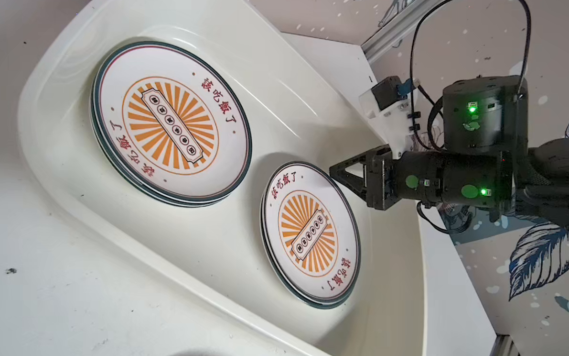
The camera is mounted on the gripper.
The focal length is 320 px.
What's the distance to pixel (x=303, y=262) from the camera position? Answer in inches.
16.4 inches.
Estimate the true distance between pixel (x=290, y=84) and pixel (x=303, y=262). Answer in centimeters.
23.1 centimeters.
